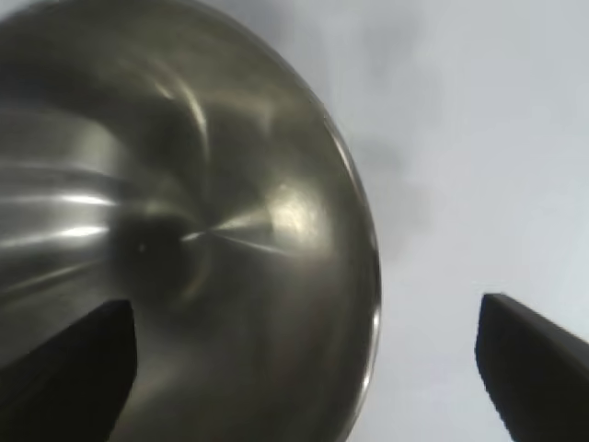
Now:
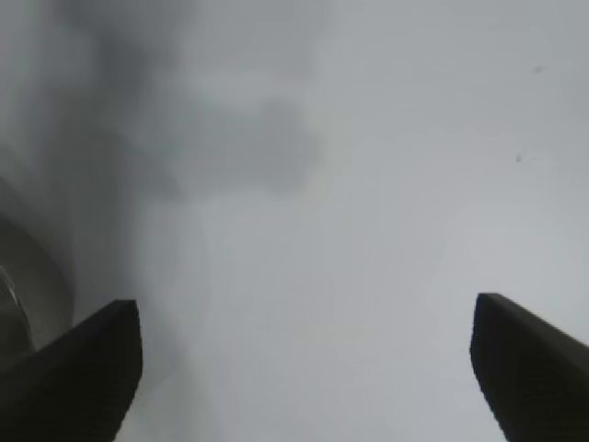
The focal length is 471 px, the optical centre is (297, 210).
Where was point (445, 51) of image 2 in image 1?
out of view
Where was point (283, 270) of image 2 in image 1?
[511, 249]
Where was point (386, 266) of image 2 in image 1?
out of view
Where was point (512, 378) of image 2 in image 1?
on the gripper
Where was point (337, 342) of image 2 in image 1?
out of view
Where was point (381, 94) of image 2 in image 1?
out of view
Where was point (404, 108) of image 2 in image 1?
out of view
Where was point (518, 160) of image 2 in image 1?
out of view
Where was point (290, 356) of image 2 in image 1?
hidden
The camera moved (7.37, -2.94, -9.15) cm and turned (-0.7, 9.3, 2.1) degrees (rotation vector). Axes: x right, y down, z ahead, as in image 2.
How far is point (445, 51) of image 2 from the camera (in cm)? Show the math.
In image 1: out of view, so can't triangulate
Depth by eye ~ 31.1 cm
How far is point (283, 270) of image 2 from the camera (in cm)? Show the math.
In image 1: (511, 249)
Lens distortion: small
Corrected for the turn = (511, 249) rotated by (0.7, -9.3, -2.1) degrees = (425, 235)
Disparity in x = 425 - 283 = 142 px
Pixels from centre = 425 - 297 = 128 px
Depth = (focal length * move right - pixels from centre * move ahead) / disparity = (471 * 7.37 - 128 * (-9.15)) / 142 = (3471.27 - (-1171.2)) / 142 = 4642.47 / 142 = 32.7 cm
